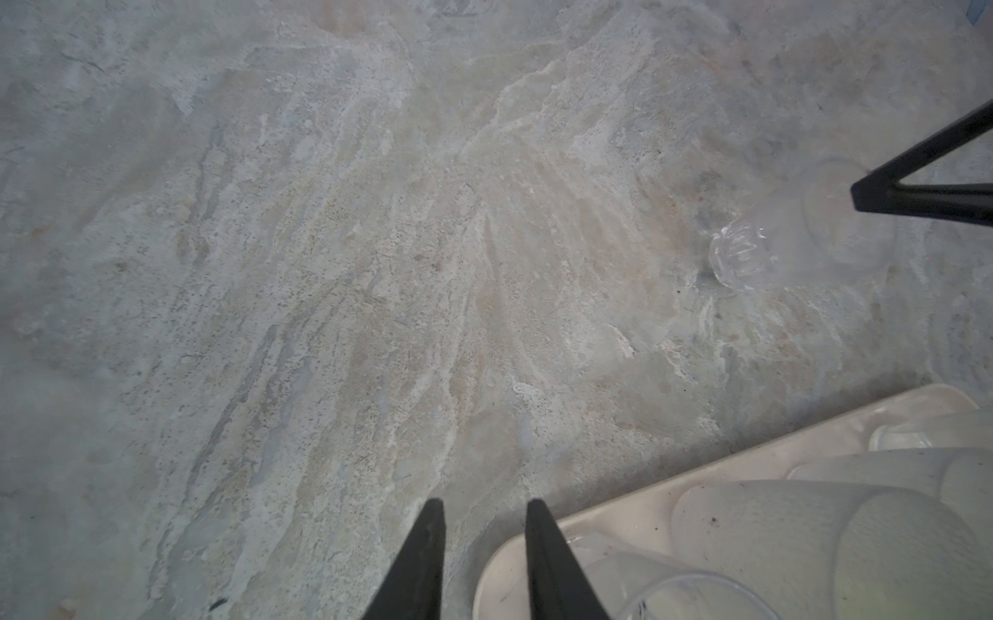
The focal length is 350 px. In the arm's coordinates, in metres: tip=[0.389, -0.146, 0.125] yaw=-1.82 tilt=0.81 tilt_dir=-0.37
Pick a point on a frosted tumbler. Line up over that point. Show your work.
Frosted tumbler: pixel (846, 552)
Where the gripper would land: (461, 480)
Error right in the image ≈ 0.127 m
Error up in the image ≈ -0.016 m
Image right, in the arm's axes = (cos(yaw), sin(yaw)) = (cos(-1.82), sin(-1.82)) = (-0.247, -0.969)
Image up, in the arm's axes = (-sin(yaw), cos(yaw)) = (0.969, -0.247)
Move = error right · image right + error up · image up = 0.127 · (-0.247, -0.969) + (-0.016) · (0.969, -0.247) = (-0.047, -0.119) m
Target = tip + move = (0.389, -0.146) + (-0.047, -0.119) = (0.342, -0.265) m
Distance to move = √((-0.047)² + (-0.119)²) = 0.128 m
Lined up before the move (within 0.02 m)? 0.128 ≥ 0.02, so no
